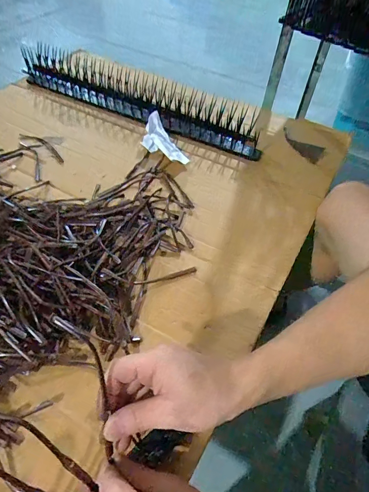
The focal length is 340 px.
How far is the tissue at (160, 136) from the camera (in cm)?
68.6
